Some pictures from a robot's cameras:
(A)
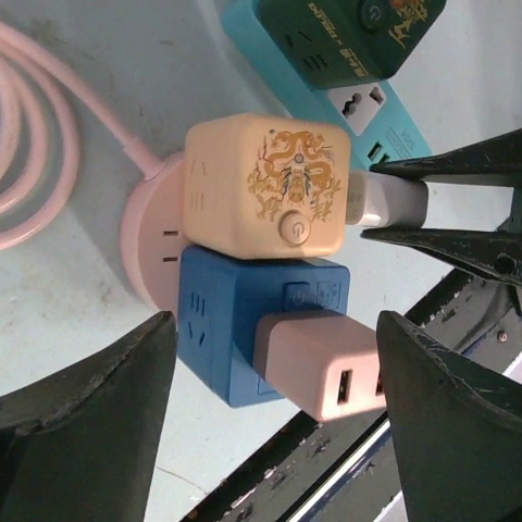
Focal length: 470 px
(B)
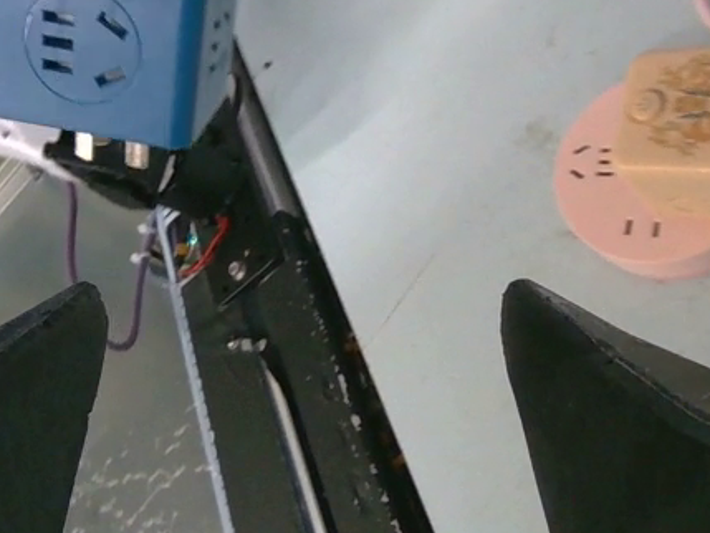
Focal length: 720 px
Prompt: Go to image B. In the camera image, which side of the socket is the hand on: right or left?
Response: Left.

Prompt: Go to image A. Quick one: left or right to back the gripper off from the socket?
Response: Left.

